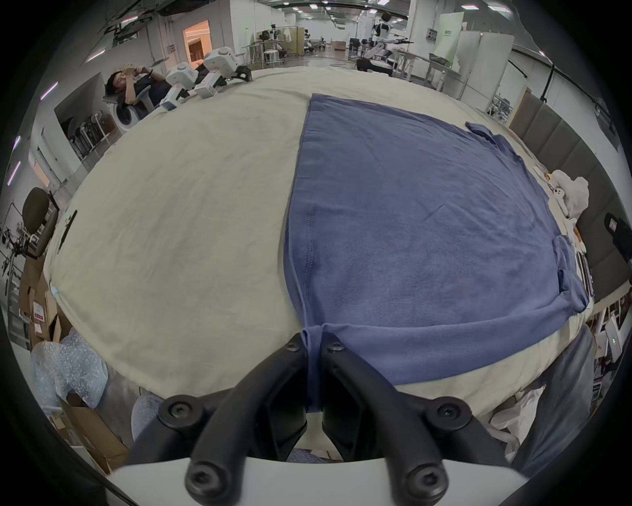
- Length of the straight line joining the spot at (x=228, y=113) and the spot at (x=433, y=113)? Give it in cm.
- 50.8 centimetres
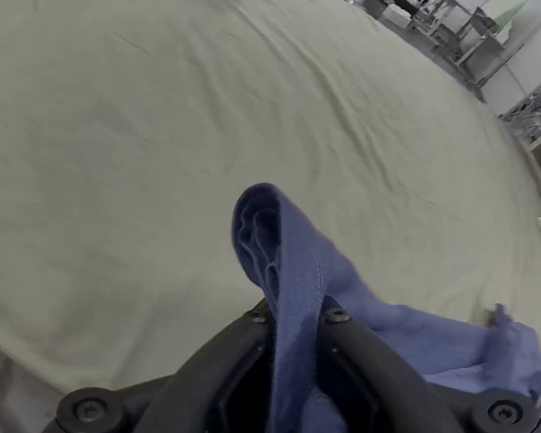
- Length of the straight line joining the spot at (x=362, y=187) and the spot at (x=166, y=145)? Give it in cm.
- 25.3 centimetres
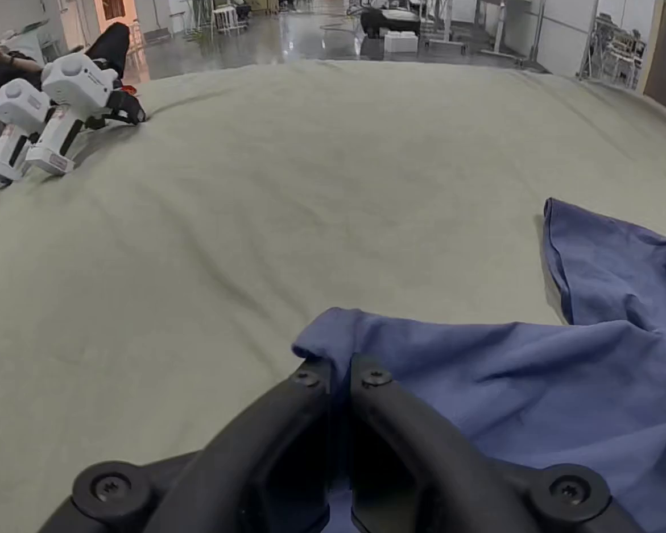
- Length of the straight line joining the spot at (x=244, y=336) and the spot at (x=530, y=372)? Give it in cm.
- 18.3 centimetres
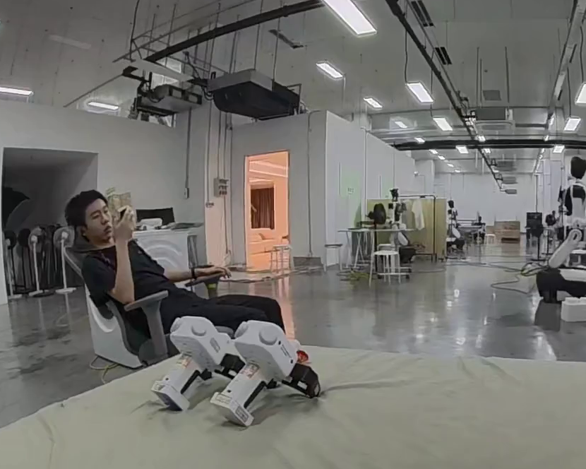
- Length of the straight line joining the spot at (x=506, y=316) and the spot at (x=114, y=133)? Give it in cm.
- 710.6 centimetres
